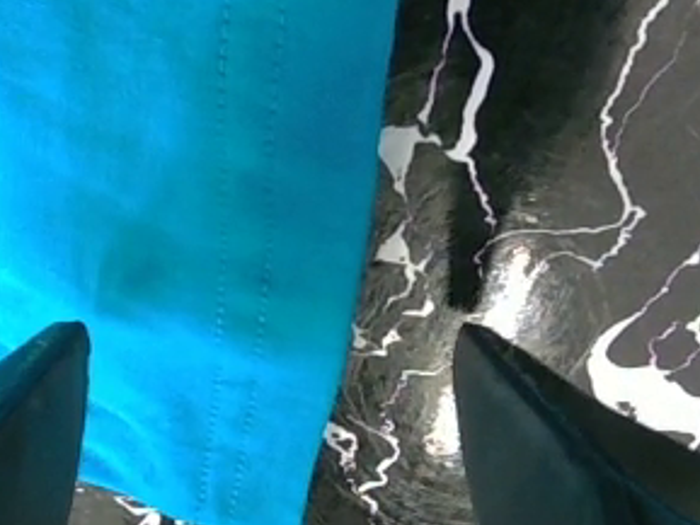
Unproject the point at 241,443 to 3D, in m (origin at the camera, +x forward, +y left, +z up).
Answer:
(0.177, 0.020, -0.034)

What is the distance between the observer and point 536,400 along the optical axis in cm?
11.1

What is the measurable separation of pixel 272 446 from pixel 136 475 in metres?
0.03

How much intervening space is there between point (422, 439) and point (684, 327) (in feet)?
0.17

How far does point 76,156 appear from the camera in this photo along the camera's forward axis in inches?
5.27

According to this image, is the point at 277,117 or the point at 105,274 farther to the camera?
the point at 105,274

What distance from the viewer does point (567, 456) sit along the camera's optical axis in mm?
96

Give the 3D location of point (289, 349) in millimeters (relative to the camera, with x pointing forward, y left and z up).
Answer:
(159, 10, -14)

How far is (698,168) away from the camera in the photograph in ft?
0.43

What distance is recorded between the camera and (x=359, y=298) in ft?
0.51

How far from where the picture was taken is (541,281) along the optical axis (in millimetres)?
150

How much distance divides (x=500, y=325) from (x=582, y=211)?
0.089 ft

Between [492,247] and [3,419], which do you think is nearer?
[3,419]

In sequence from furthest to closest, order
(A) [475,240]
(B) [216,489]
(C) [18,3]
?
(B) [216,489]
(A) [475,240]
(C) [18,3]

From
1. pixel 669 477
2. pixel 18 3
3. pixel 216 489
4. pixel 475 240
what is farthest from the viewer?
pixel 216 489

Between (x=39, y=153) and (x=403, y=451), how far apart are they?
9.2 centimetres

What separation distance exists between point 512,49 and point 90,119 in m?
0.06

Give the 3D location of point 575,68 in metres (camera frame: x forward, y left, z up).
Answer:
(0.121, -0.028, 0.025)

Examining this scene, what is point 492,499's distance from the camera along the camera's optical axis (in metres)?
0.13

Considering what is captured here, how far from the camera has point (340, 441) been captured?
185 mm

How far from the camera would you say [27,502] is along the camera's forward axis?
4.46 inches

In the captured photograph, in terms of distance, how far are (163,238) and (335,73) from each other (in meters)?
0.04
